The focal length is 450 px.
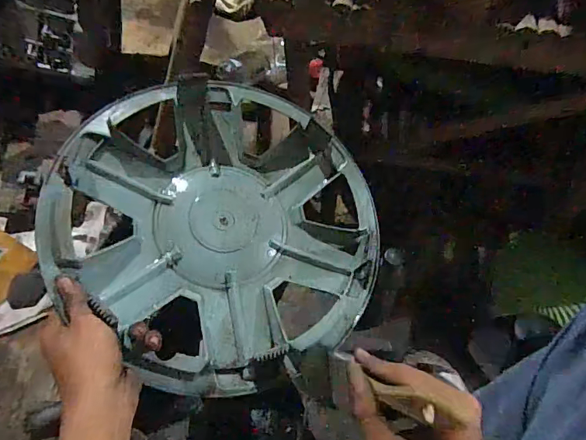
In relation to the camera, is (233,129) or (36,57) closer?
(233,129)

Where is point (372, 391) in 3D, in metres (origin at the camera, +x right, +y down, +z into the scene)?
(0.060, 0.131, 0.347)

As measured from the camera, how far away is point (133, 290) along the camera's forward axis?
44.7 centimetres

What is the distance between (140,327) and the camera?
410mm

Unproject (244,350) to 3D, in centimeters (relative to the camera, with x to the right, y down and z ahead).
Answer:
(-4.9, 13.1, 45.4)

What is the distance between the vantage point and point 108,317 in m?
0.39

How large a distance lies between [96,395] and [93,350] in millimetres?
35

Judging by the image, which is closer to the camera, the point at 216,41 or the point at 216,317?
the point at 216,317

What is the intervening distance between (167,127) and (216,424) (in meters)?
0.52

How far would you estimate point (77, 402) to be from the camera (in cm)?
34.7

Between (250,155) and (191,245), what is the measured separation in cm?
13.6

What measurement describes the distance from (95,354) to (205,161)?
0.820 ft

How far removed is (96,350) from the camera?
0.37 meters

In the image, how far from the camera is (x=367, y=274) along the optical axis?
0.51 metres

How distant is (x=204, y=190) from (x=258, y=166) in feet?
0.24

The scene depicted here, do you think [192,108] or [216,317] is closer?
[216,317]

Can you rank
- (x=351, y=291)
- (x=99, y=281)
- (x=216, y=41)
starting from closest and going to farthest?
(x=99, y=281)
(x=351, y=291)
(x=216, y=41)

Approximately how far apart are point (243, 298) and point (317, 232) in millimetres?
117

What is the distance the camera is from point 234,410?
0.79 m

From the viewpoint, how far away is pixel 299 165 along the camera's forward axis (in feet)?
1.83

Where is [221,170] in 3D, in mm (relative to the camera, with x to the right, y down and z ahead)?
(-85, -58, 536)

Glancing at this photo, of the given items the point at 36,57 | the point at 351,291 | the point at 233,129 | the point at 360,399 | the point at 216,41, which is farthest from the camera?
the point at 216,41

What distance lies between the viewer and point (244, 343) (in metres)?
0.46
